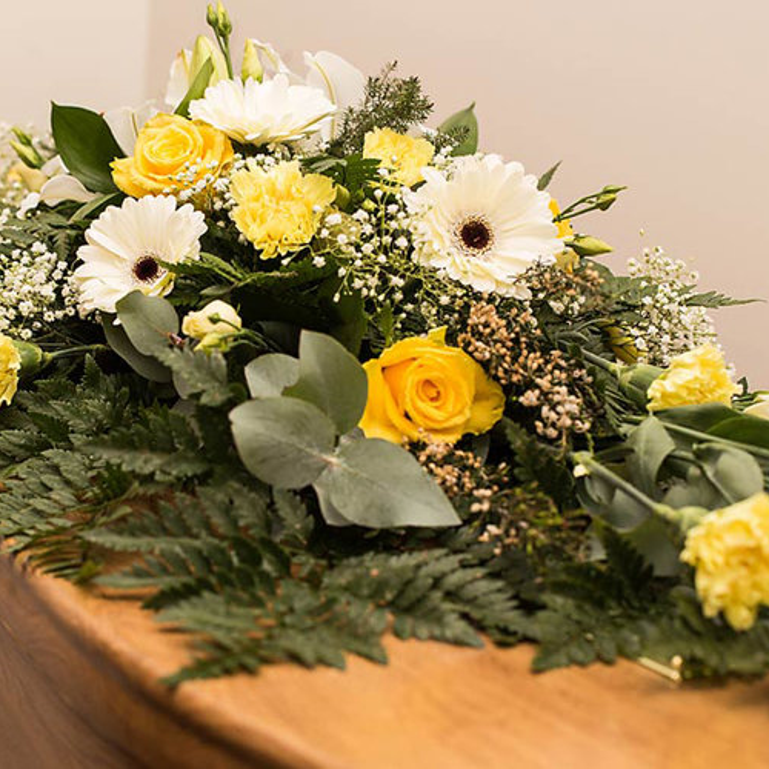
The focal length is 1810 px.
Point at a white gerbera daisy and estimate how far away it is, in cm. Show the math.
Pixel: (483, 223)
Endpoints: (409, 191), (554, 257)
Size in pixels = sqrt((554 - 409)^2 + (257 - 191)^2) = 159 px
Actual size: about 9.7 cm
Distance = focal length * actual size / size in pixels = 1810 * 9.7 / 159 = 110.4 cm
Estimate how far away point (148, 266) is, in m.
1.146
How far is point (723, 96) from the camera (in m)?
1.405
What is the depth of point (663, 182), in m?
1.467
